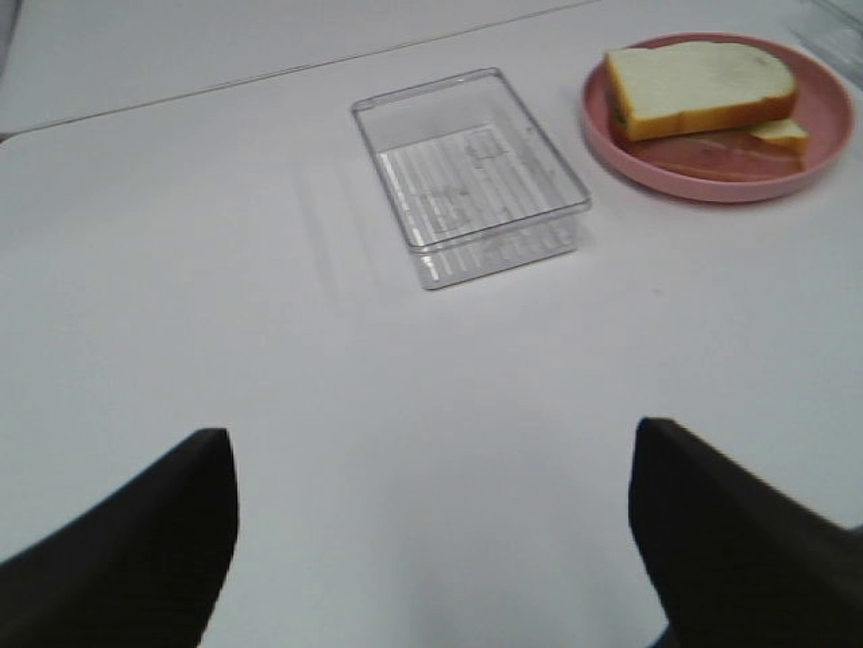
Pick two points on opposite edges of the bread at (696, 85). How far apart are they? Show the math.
True span ≈ 13.4 cm
Edge pixels: (616, 96), (793, 74)
Span in the image = √((793 − 616)² + (96 − 74)²) = 178 px
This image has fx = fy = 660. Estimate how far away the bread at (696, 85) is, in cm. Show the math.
Distance from the camera = focal length × true span ÷ span in the image = 660 × 13.4 ÷ 178 = 49.7 cm
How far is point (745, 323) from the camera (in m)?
0.436
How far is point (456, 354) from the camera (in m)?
0.439
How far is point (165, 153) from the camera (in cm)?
61.6
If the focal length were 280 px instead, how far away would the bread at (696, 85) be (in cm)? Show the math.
Distance from the camera = focal length × true span ÷ span in the image = 280 × 13.4 ÷ 178 = 21.1 cm
